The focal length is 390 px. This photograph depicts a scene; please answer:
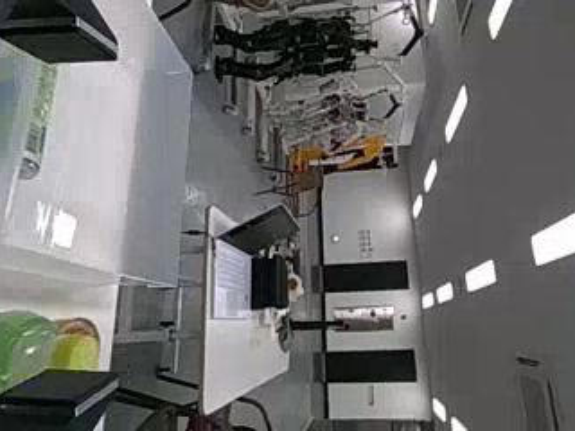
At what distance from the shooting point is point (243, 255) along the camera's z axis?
56.60 inches

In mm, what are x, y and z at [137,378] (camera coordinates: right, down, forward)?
(-738, 805, 1971)

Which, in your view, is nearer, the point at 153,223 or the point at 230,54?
the point at 153,223

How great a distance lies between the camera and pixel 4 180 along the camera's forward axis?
283 mm

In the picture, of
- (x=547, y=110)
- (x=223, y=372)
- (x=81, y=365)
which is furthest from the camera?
(x=547, y=110)

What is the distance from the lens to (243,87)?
4081 mm

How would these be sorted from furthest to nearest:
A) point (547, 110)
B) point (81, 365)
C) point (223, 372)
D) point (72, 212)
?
point (547, 110)
point (223, 372)
point (72, 212)
point (81, 365)

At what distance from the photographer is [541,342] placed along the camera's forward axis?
309.0 cm

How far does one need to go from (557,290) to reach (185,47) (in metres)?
3.27

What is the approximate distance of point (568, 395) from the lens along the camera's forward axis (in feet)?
8.95

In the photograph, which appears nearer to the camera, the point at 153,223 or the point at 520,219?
the point at 153,223

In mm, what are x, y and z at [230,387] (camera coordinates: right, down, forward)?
(-177, 543, 1245)

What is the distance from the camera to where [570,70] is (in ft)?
8.52

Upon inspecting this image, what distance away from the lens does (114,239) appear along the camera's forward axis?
54.6cm

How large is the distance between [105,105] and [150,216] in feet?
0.54

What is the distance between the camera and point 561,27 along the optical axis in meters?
2.70

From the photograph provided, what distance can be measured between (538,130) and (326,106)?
2.09m

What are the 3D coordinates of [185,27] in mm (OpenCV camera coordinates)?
(-697, -1300, 2727)

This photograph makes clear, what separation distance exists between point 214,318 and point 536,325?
3155mm

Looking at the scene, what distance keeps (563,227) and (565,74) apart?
1110 mm

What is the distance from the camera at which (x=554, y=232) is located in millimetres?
2869

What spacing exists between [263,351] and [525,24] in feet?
11.41

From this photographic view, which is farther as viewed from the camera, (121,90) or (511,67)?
(511,67)
